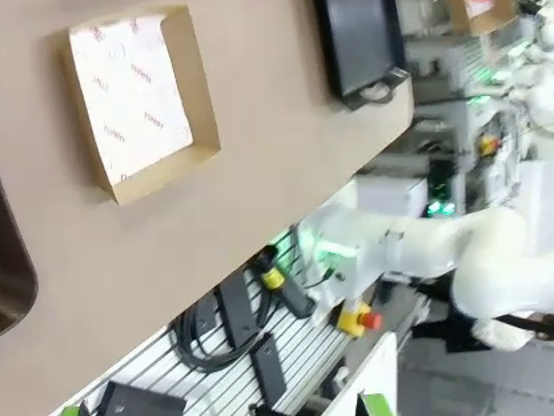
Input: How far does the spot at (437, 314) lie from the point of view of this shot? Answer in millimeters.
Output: 3627
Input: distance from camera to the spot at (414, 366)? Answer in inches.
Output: 141
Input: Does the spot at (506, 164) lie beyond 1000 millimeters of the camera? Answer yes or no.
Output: Yes
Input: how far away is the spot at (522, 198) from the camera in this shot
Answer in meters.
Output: 2.31
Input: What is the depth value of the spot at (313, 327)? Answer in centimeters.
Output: 100
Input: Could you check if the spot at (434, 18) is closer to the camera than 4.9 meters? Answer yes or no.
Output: Yes
